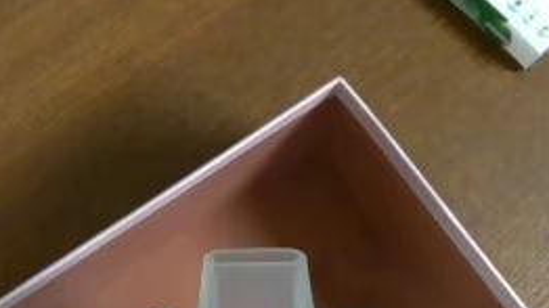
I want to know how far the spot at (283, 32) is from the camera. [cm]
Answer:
34.8 centimeters from the camera.
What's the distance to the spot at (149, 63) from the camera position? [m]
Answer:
The camera is 0.337 meters from the spot at (149, 63).
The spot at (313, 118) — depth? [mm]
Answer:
Around 262 millimeters.
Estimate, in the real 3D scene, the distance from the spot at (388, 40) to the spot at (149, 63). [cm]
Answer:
Just about 12.3 centimeters.
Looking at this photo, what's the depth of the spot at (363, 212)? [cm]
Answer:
That's 30.8 centimeters.
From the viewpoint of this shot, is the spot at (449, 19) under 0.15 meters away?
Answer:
No
